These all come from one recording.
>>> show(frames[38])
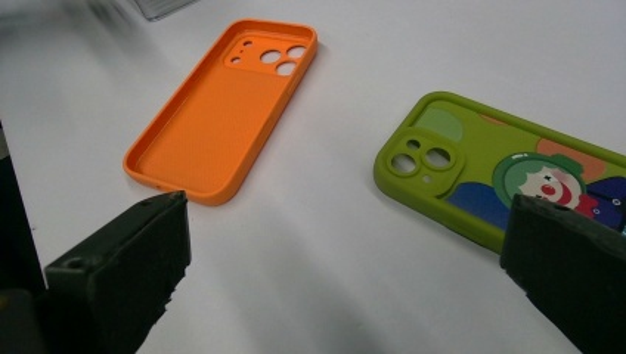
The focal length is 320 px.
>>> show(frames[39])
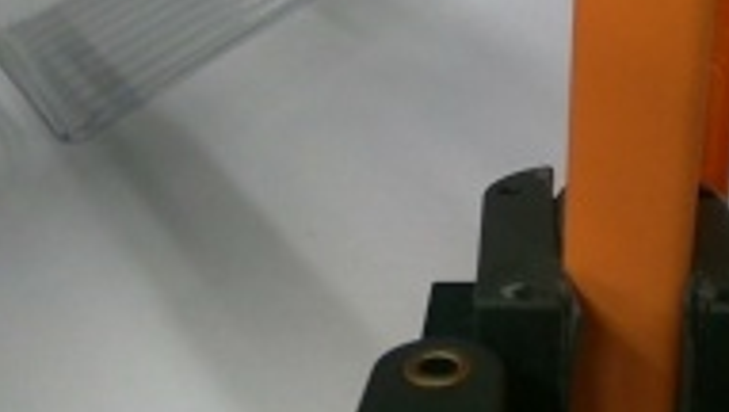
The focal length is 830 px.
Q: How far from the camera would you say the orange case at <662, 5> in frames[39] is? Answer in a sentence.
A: That's 6.5 cm.
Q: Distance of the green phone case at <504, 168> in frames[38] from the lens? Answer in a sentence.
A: The depth is 15.7 cm.
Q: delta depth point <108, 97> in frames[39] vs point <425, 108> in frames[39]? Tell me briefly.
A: About 5.4 cm further away.
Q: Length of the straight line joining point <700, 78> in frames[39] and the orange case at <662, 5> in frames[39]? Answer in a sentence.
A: That's roughly 0.7 cm.
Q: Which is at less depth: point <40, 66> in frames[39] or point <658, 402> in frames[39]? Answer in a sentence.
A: Point <658, 402> in frames[39] is closer to the camera.
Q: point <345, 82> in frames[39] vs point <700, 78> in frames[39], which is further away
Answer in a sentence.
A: Point <345, 82> in frames[39] is further.
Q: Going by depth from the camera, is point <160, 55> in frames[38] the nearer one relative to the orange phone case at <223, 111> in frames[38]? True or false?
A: false
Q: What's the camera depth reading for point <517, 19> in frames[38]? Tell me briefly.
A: Estimated at 23.0 cm.
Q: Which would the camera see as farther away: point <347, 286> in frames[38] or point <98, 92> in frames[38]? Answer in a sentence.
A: Point <98, 92> in frames[38] is farther.
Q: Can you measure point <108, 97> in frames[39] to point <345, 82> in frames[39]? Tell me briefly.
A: ~8.8 cm
